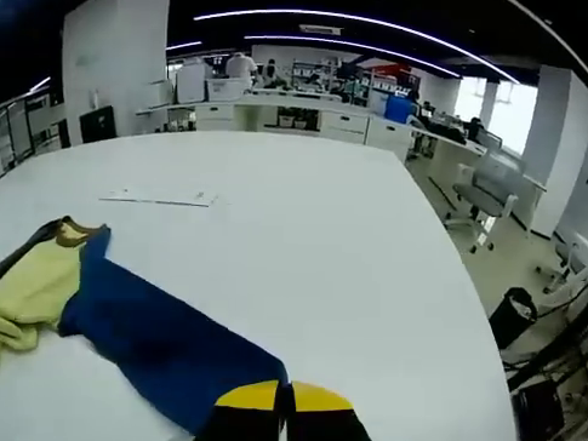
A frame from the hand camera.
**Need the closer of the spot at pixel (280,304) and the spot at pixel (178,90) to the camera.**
spot at pixel (280,304)

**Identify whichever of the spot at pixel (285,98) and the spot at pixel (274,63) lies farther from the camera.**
spot at pixel (274,63)

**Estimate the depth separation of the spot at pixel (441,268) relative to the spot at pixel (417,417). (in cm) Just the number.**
19.1

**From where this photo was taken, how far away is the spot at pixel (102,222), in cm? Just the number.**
38.1

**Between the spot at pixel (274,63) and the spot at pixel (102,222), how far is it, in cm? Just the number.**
642.6

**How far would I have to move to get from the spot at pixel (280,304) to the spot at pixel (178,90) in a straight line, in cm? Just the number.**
250.6

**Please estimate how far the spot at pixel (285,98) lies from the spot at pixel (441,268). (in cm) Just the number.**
278.4

